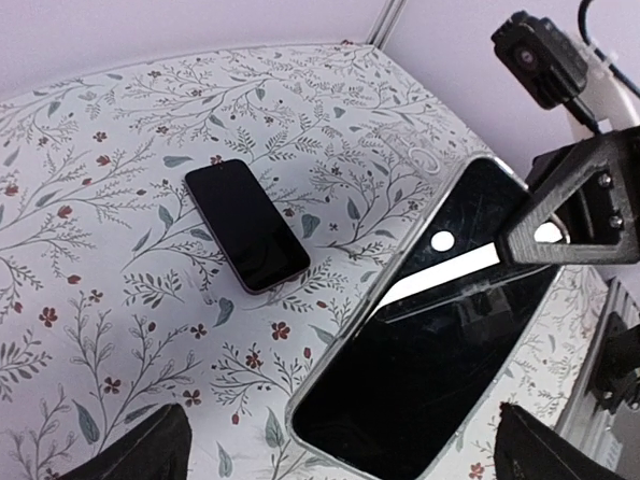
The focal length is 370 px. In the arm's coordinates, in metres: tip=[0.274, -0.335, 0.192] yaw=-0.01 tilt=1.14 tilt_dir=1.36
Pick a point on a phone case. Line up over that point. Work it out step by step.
Phone case: pixel (384, 281)
Spot straight below the gripper: (240, 458)
Offset right in the image ≈ 0.021 m
Offset up in the image ≈ 0.059 m
Image right, in the arm's axes = (cos(yaw), sin(yaw)) = (cos(-0.01), sin(-0.01)) = (1.000, -0.010)
Image up, in the arm's axes = (-sin(yaw), cos(yaw)) = (0.010, 1.000)
Move = offset right × image right + offset up × image up = 0.021 × (1.000, -0.010) + 0.059 × (0.010, 1.000) = (0.022, 0.059) m
Target = tip + move = (0.274, -0.335) + (0.022, 0.059) = (0.296, -0.276) m
Distance to move = √(0.022² + 0.059²) = 0.063 m
Lined up already (within 0.02 m)? 0.063 ≥ 0.02, so no
